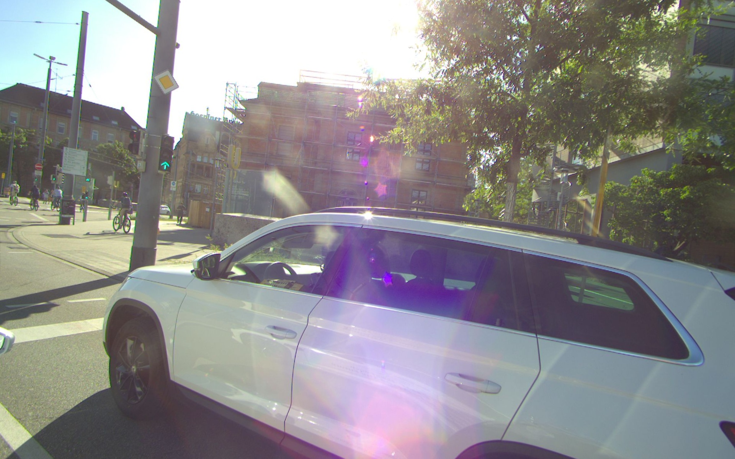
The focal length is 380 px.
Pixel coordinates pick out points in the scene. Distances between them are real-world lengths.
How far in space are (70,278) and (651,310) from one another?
30.3ft

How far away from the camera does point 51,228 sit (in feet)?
57.4

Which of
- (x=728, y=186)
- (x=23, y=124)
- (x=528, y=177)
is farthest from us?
(x=23, y=124)

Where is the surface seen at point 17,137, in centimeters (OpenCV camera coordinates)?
(-5560, -1554, 5962)

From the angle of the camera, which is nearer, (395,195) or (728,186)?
(728,186)

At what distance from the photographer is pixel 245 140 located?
3330 cm

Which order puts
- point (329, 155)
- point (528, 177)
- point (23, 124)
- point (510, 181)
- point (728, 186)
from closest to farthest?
1. point (510, 181)
2. point (528, 177)
3. point (728, 186)
4. point (329, 155)
5. point (23, 124)

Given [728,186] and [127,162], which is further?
[127,162]

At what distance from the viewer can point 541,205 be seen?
2878 centimetres

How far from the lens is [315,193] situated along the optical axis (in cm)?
3141

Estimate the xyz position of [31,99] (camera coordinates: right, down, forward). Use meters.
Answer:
(-61.90, -24.71, 69.16)

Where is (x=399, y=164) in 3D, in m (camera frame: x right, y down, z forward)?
(2.63, -6.36, 33.09)

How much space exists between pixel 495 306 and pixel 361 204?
29.6 m

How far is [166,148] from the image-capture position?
8.72m

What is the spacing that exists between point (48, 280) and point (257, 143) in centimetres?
2804

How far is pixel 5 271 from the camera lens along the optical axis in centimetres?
736

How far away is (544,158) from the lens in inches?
183

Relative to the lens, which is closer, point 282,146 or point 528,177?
point 528,177

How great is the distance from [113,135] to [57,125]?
29.1 feet

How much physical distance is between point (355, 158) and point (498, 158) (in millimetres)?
34382

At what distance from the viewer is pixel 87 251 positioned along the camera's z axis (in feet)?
38.1

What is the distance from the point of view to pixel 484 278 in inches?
72.3

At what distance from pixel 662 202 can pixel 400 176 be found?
61.3ft
